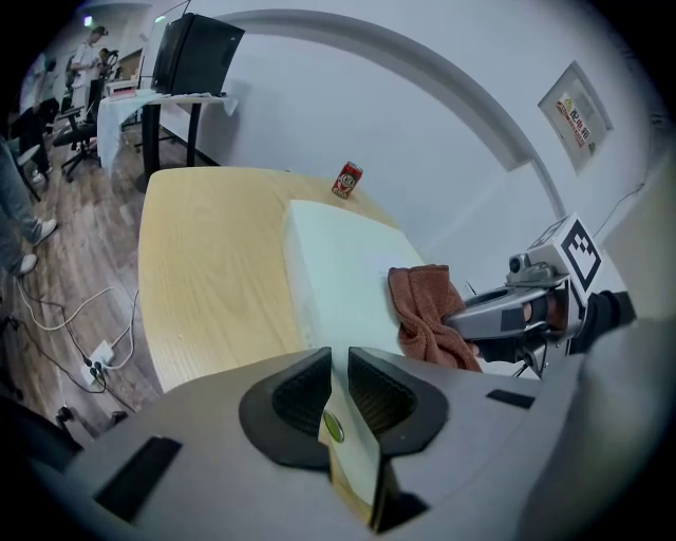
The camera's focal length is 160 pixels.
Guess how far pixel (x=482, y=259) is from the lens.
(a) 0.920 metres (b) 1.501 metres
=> a
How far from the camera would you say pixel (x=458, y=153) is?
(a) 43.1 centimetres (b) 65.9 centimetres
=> b
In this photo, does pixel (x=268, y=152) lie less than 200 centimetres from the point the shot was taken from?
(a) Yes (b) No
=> a
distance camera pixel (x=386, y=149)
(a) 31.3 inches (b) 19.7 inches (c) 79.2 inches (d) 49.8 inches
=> a
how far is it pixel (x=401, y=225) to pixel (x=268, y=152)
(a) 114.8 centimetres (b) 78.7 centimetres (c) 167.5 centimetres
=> a
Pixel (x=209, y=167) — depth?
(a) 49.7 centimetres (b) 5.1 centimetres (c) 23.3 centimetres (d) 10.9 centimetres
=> c
